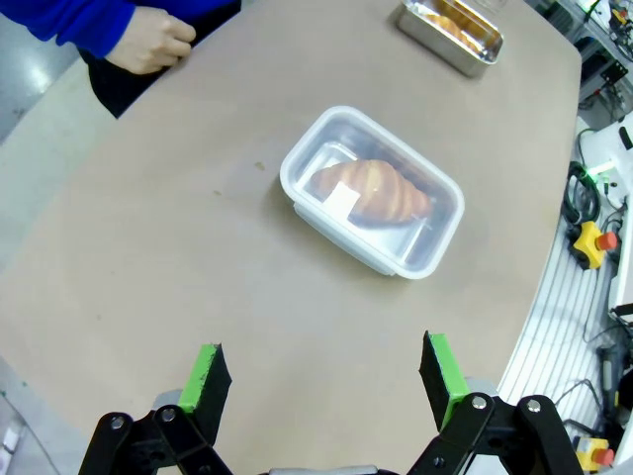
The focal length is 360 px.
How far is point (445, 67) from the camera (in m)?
0.516
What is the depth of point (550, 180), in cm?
51.3
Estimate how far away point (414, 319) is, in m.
0.405
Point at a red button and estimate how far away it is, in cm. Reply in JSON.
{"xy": [607, 241], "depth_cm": 57.6}
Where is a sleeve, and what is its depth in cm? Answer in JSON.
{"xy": [91, 24], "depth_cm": 29.9}
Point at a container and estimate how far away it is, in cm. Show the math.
Location: (366, 190)
Edge pixels: (299, 142), (445, 248)
Apparent size = sqrt((445 - 299)^2 + (248 - 142)^2) = 180 px
Physical size ≈ 19.3 cm
Depth = focal length * physical size / apparent size = 360 * 19.3 / 180 = 38.6 cm
